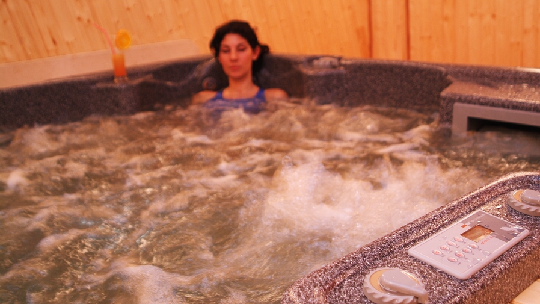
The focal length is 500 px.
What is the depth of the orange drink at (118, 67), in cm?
243.0
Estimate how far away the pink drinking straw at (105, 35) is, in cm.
264.1
